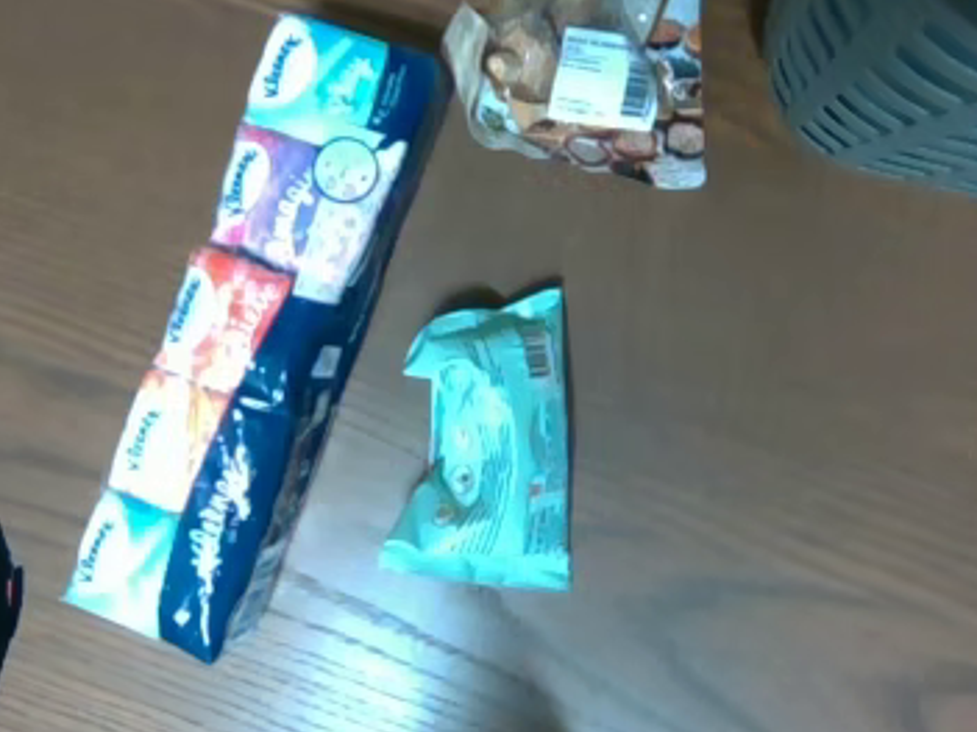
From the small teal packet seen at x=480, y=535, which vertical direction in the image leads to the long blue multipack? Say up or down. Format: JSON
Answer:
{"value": "up"}
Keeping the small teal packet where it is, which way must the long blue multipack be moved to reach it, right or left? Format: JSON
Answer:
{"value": "right"}
